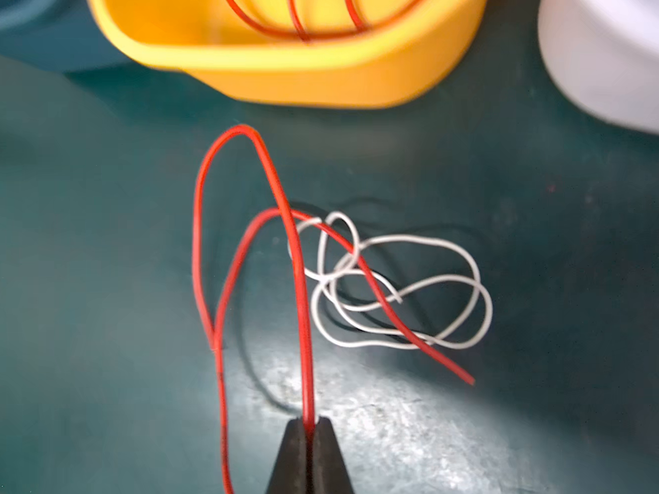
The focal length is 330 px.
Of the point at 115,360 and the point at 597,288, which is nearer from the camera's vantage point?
the point at 597,288

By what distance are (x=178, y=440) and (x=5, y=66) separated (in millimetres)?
315

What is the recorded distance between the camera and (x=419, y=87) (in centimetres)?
15.2

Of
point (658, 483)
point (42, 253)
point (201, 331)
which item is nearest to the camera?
point (658, 483)

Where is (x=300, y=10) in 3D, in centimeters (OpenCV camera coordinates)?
(-1.6, -11.5, 17.5)

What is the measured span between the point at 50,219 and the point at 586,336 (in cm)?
32.5

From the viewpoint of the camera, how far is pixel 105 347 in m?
0.210

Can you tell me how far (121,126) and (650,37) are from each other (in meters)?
0.253

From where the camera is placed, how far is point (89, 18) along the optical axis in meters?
0.164

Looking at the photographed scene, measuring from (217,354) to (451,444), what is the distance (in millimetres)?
123

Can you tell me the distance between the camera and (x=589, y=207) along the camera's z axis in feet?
0.456

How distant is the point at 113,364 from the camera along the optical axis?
20.7 centimetres

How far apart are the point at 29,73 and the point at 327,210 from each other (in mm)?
276

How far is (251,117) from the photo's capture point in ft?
0.608

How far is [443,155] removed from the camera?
6.12 inches

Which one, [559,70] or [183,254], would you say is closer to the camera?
[559,70]

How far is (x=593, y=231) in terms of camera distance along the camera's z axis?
0.138 metres

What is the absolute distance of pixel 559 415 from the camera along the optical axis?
0.138m

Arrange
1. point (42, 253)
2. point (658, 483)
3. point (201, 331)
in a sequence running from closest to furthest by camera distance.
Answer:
point (658, 483) < point (201, 331) < point (42, 253)

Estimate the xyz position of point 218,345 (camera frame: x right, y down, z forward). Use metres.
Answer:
(-0.063, 0.052, 0.184)

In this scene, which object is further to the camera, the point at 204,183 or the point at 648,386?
the point at 204,183

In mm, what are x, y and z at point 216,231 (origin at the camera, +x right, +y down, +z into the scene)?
(-66, -9, 188)

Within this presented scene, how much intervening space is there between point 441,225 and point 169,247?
0.155 meters
